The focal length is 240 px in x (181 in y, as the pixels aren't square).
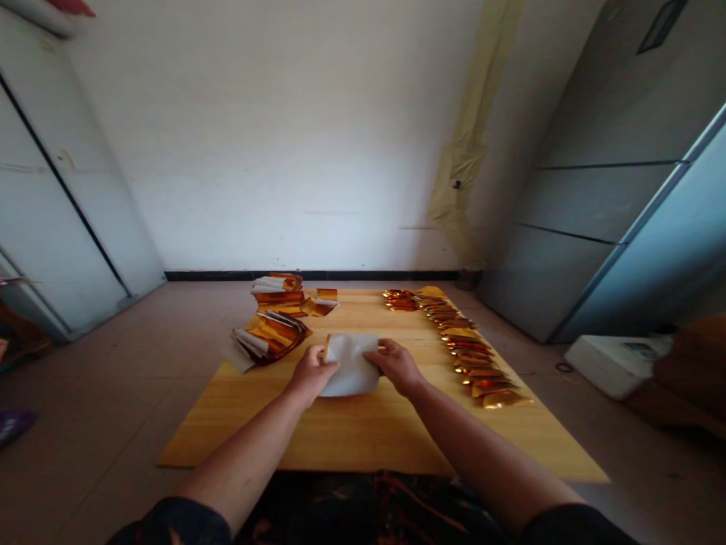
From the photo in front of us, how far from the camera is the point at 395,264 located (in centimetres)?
199.3

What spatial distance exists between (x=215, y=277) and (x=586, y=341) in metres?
2.35

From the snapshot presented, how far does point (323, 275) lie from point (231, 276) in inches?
30.27

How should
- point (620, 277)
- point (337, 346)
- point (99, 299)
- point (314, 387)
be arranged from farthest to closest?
point (99, 299), point (620, 277), point (337, 346), point (314, 387)

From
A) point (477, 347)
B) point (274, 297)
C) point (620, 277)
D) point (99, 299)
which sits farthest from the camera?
point (99, 299)

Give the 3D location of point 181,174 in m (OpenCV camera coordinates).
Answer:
(-1.175, -0.844, 1.403)

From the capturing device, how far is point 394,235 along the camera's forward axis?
1.85 m

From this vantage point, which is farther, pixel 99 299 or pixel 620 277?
pixel 99 299

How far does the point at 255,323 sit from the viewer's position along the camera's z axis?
59.5 centimetres

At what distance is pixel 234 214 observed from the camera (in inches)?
63.00

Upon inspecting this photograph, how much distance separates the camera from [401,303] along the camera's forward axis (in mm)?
756

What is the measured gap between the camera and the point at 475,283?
1.88 meters

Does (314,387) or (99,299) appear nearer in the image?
(314,387)

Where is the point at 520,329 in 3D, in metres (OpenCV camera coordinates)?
(0.896, 0.434, 1.489)

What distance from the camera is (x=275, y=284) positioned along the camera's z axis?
671 millimetres

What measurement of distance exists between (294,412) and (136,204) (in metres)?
2.02

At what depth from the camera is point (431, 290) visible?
0.85 meters

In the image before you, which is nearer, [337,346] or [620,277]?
[337,346]

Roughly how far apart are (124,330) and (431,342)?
1858 millimetres

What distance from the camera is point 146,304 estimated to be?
63.98 inches

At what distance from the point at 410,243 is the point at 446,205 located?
429mm

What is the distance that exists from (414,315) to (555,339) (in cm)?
110.1

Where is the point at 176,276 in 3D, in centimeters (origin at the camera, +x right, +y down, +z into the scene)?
(-155.0, 4.8, 181.7)
